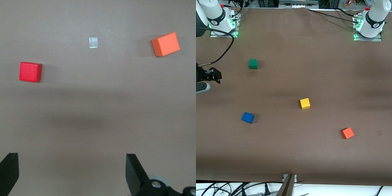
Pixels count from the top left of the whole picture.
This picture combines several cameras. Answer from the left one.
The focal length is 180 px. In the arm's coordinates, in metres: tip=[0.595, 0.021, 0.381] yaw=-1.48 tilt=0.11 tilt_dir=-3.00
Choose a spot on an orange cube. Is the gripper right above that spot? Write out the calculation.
Orange cube: at (165, 44)
Spot straight below the gripper: (80, 84)
Offset right in the picture ≈ 0.231 m
Offset up in the picture ≈ 0.111 m
Picture right, in the arm's axes = (cos(yaw), sin(yaw)) = (cos(-1.48), sin(-1.48)) = (0.091, -0.996)
Picture up, in the arm's axes = (-sin(yaw), cos(yaw)) = (0.996, 0.091)
Move = offset right × picture right + offset up × picture up = 0.231 × (0.091, -0.996) + 0.111 × (0.996, 0.091) = (0.132, -0.220) m
New position = tip + move = (0.595, 0.021) + (0.132, -0.220) = (0.727, -0.199) m
Distance to move = √(0.132² + (-0.220)²) = 0.257 m
Lined up (within 0.02 m)? 0.257 ≥ 0.02, so no
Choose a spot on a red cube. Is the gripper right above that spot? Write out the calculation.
Red cube: at (29, 71)
Spot straight below the gripper: (80, 84)
Offset right in the picture ≈ -0.135 m
Offset up in the picture ≈ 0.044 m
Picture right, in the arm's axes = (cos(yaw), sin(yaw)) = (cos(-1.48), sin(-1.48)) = (0.091, -0.996)
Picture up, in the arm's axes = (-sin(yaw), cos(yaw)) = (0.996, 0.091)
Move = offset right × picture right + offset up × picture up = -0.135 × (0.091, -0.996) + 0.044 × (0.996, 0.091) = (0.032, 0.138) m
New position = tip + move = (0.595, 0.021) + (0.032, 0.138) = (0.627, 0.159) m
Distance to move = √(0.032² + 0.138²) = 0.142 m
Lined up (within 0.02 m)? 0.142 ≥ 0.02, so no
